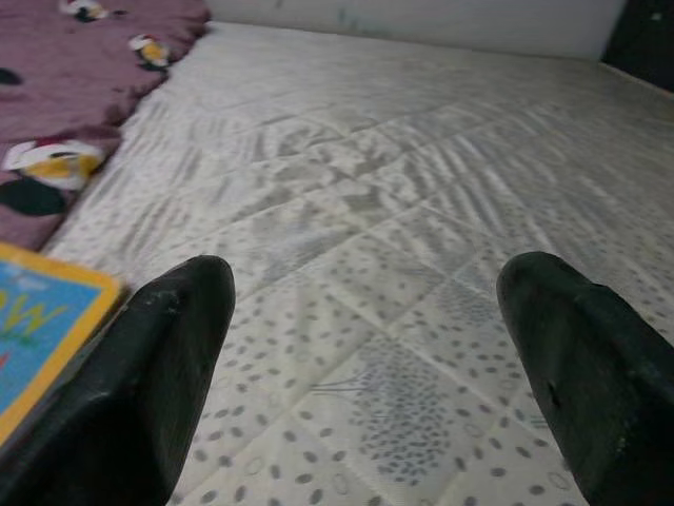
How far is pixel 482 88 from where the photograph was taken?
0.940 meters

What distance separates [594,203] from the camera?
54.2 centimetres

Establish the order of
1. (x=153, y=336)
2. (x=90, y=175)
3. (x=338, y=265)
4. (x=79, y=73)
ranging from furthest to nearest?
(x=79, y=73) → (x=90, y=175) → (x=338, y=265) → (x=153, y=336)

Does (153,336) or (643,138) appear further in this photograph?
(643,138)

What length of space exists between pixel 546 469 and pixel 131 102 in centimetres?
67.0

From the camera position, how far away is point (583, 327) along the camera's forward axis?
0.070m

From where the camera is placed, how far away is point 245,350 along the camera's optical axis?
0.980 ft

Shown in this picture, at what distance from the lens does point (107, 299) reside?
31.6 centimetres

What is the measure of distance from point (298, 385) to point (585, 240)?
0.364 metres

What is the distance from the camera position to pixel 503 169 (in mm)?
599

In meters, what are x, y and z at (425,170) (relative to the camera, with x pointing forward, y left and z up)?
(0.567, -0.116, 0.112)

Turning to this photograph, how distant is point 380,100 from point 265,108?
0.724 feet

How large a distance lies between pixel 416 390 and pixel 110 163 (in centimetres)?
42.8

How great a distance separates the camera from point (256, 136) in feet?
1.966

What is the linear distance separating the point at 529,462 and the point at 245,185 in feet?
1.244

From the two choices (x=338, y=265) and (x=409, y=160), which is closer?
(x=338, y=265)

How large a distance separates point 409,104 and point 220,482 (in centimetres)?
71.1

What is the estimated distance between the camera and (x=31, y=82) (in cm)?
61.7

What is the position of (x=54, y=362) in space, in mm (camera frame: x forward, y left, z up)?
(273, 182, -69)

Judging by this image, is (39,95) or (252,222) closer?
(252,222)

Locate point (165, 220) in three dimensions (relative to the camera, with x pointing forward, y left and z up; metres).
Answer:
(0.415, 0.168, 0.033)

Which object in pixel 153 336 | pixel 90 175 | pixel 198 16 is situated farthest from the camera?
pixel 198 16

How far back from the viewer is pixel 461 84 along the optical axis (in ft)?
3.101
